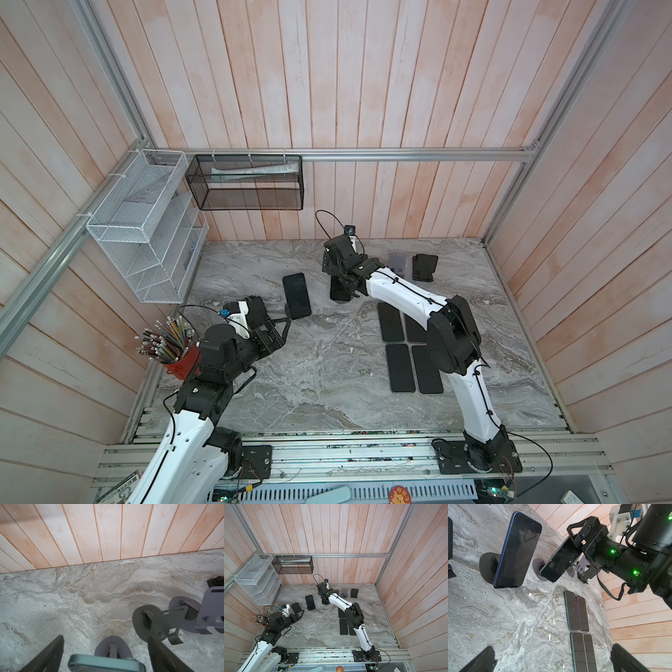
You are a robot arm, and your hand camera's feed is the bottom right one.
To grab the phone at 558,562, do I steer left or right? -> right
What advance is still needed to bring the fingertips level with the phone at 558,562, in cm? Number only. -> 25.9
